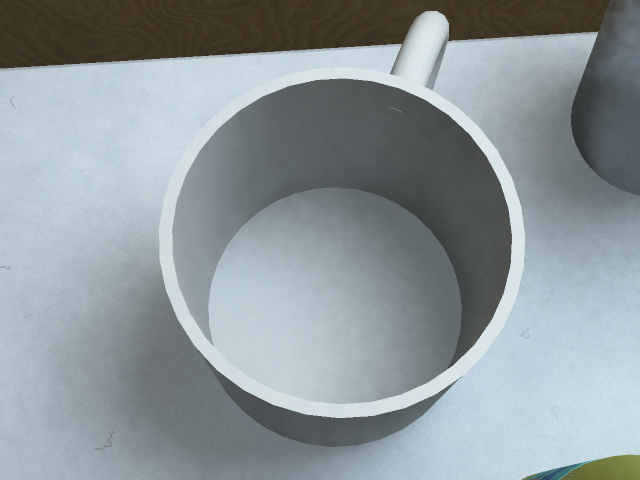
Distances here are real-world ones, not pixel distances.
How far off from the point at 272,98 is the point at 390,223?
8.2cm

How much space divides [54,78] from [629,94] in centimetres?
18.4

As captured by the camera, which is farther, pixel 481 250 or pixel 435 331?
pixel 435 331

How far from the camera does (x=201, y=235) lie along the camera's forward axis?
25.8 cm

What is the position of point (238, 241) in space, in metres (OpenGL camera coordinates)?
(-0.026, 0.000, -0.297)

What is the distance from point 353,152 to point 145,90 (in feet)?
0.277

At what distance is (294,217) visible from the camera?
29.9 centimetres

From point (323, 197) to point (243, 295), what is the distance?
0.133 ft

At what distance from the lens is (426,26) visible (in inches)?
9.64

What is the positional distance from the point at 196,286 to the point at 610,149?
131 mm

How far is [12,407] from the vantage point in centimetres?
28.6

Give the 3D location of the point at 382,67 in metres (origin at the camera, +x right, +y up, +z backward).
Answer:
(0.021, 0.058, -0.319)

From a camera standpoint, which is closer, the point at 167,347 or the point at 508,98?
the point at 167,347

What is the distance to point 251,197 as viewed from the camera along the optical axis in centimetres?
28.3

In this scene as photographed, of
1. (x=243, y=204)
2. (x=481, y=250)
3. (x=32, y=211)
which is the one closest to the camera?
(x=481, y=250)

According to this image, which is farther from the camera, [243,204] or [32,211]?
[32,211]

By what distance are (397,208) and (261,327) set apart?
57 mm

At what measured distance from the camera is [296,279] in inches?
11.55

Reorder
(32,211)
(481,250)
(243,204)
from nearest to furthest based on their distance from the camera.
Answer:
(481,250) < (243,204) < (32,211)

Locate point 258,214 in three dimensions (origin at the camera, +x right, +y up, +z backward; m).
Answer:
(-0.020, 0.008, -0.299)

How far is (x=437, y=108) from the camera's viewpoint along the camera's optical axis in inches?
8.91

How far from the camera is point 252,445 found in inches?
11.13

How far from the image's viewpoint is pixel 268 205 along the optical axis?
300 millimetres
